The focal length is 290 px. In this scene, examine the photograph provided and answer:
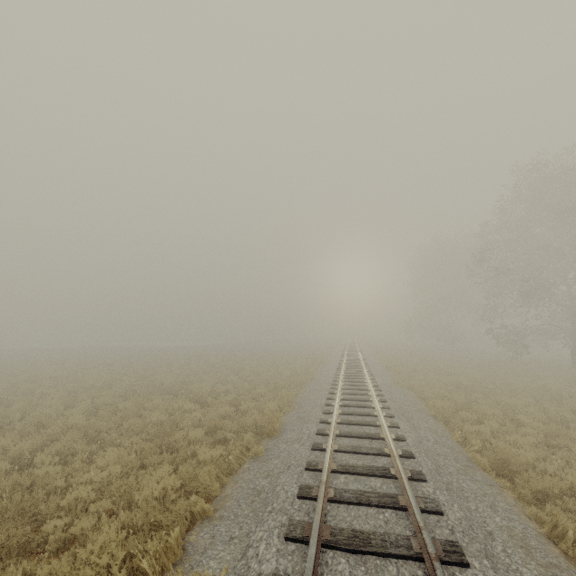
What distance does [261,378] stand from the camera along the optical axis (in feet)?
63.2

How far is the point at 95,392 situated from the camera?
15.8m

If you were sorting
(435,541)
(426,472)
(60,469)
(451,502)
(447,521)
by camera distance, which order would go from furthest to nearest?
(60,469), (426,472), (451,502), (447,521), (435,541)

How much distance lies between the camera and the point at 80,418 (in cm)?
1034

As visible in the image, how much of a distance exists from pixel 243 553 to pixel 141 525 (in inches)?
90.0

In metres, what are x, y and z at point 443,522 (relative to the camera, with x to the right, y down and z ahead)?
(2.50, 3.81, 4.66)

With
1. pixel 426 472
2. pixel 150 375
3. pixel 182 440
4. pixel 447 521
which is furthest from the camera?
pixel 150 375

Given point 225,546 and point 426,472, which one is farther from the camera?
point 426,472

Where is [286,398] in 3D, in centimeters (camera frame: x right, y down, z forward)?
(-8, 512, 1327)

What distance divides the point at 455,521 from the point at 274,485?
10.9ft

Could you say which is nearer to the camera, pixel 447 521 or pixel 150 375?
pixel 447 521

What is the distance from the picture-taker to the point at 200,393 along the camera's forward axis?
51.2ft

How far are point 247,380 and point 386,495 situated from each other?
1433 centimetres

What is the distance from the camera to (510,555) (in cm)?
419

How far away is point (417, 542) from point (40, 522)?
678cm

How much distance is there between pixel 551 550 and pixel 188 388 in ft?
51.6

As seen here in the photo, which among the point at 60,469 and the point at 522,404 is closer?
the point at 60,469

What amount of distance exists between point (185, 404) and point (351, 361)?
687 inches

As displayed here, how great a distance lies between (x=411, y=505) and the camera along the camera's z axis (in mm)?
4808

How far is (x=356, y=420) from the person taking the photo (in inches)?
380
